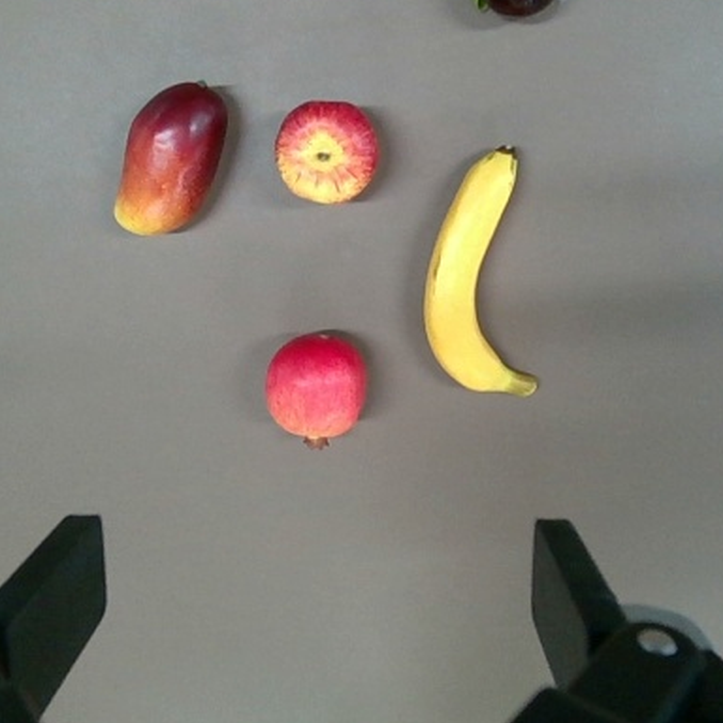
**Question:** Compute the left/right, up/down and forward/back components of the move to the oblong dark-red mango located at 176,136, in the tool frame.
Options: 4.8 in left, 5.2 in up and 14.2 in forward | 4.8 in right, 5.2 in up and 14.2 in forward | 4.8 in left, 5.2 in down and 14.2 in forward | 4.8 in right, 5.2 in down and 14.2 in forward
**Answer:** 4.8 in left, 5.2 in up and 14.2 in forward

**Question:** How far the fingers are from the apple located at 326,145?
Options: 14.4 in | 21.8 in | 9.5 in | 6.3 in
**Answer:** 14.4 in

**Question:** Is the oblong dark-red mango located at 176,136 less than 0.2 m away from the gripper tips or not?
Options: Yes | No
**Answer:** No

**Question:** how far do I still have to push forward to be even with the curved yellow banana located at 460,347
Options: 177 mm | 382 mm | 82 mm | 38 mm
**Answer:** 382 mm

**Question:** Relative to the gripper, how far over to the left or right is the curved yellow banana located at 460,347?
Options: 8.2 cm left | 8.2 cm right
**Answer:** 8.2 cm right

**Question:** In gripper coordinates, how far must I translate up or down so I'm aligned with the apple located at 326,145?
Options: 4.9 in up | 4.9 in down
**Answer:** 4.9 in up

